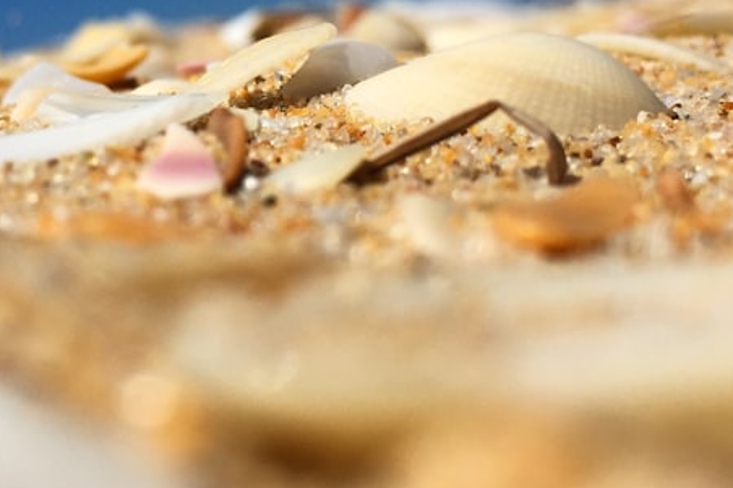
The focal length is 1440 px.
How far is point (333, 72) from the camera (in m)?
0.145
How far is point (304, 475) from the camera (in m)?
0.063
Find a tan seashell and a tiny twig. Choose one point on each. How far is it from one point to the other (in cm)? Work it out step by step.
Tan seashell: pixel (511, 80), depth ~ 12.7 cm
Tiny twig: pixel (459, 127), depth ~ 11.1 cm
Difference in the image plane ~ 0.8 cm
Depth difference = 12.7 - 11.1 = 1.6 cm
Distance = sqrt(difference in the image plane**2 + depth difference**2) = sqrt(0.8**2 + 1.6**2) = 1.8 cm
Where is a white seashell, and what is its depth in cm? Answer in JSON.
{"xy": [44, 140], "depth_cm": 11.4}
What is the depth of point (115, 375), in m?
0.066
